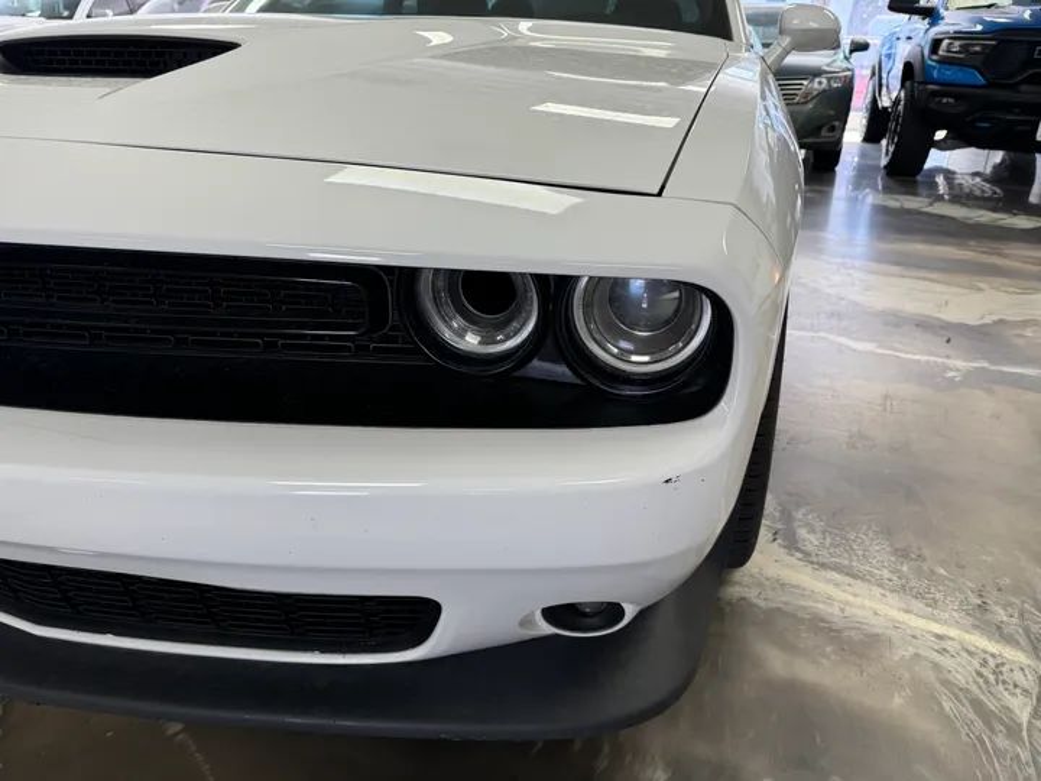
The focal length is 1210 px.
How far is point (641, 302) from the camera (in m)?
1.473
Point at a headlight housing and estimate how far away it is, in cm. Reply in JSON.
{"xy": [635, 331], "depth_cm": 147.4}
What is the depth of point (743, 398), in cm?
139.5
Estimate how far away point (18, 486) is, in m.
1.396
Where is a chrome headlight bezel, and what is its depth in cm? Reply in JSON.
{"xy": [629, 369], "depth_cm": 145.2}
